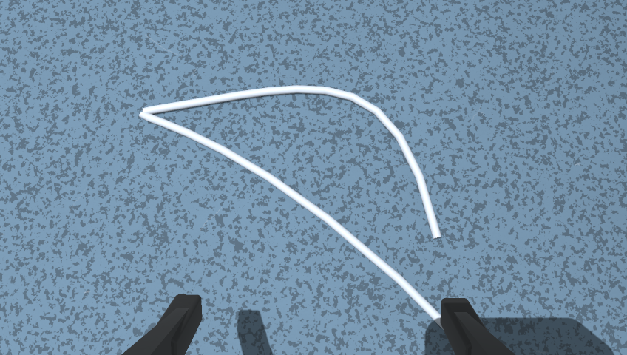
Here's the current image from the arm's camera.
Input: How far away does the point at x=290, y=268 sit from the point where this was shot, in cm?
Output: 24.1 centimetres.
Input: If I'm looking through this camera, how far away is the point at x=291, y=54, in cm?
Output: 26.8 centimetres.
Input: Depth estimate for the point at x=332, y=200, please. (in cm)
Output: 24.9 centimetres.
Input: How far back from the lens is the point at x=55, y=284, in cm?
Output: 24.0 centimetres.
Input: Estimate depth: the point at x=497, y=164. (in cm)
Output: 25.2 centimetres.
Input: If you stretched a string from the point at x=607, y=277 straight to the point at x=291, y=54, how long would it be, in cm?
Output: 18.0 centimetres.
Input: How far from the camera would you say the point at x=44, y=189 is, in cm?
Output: 25.1 centimetres.
